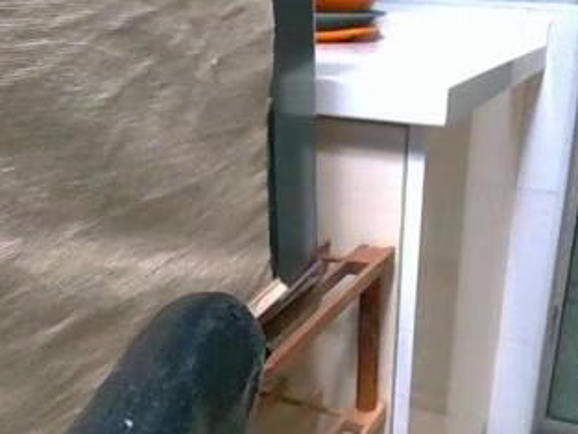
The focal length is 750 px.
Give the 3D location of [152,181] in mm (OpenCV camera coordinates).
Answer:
(-73, -18, 416)

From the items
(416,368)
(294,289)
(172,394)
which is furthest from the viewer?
(416,368)

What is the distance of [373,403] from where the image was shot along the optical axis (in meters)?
0.776

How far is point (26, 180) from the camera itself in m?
0.341

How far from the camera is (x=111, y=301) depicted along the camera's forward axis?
1.286 ft

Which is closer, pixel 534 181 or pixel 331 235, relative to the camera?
pixel 331 235

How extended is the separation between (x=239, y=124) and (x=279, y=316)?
0.562 feet

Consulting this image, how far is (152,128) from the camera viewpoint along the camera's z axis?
0.411m

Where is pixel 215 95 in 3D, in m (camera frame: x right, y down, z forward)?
(-0.043, -0.072, 0.461)

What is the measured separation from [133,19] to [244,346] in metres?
0.323

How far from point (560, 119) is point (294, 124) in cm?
63.5

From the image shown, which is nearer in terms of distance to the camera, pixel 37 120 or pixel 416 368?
pixel 37 120

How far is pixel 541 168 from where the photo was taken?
109.2cm

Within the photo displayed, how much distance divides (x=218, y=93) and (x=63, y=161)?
0.133 metres

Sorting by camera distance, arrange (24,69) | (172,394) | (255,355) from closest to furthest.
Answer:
(172,394) < (255,355) < (24,69)

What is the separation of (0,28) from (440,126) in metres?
0.486

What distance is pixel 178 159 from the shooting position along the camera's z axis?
0.434 m

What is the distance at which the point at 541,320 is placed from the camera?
1148mm

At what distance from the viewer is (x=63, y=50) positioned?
0.350 m

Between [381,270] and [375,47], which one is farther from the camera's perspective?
[375,47]

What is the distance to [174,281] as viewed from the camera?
440mm

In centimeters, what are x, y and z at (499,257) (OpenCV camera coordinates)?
(31.1, 6.0, 107.2)

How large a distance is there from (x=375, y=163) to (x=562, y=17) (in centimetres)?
50.1
